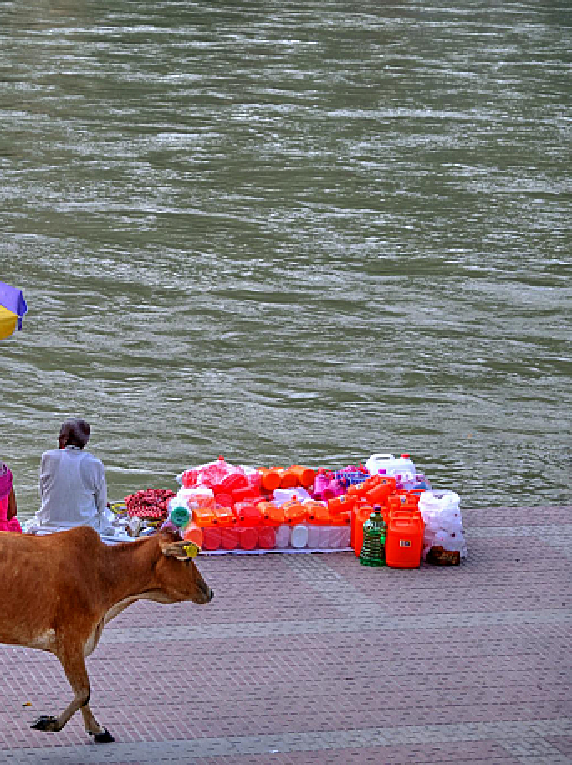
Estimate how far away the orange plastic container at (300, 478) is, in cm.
2060.9
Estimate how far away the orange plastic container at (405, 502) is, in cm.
1926.6
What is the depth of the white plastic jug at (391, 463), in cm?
2110.9
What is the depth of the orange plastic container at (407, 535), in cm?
1882.8
